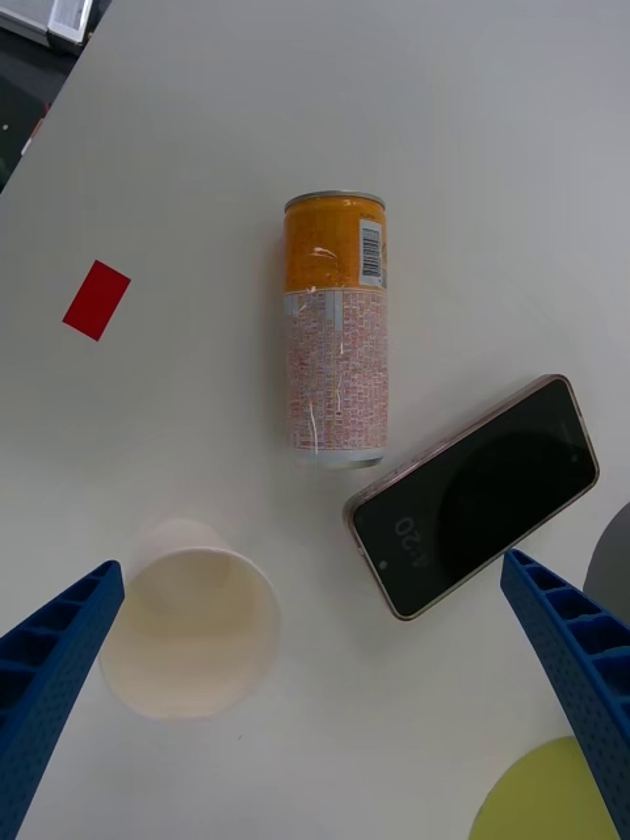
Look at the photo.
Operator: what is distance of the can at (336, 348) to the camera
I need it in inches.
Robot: About 9.7 inches.
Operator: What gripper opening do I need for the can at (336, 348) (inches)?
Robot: That'd be about 2.0 inches.
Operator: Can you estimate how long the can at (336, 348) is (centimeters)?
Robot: It's 12.9 centimeters long.
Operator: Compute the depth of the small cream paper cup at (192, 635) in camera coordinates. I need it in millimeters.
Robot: Around 258 millimeters.
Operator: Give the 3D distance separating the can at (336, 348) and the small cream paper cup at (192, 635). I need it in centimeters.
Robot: About 16.0 centimeters.
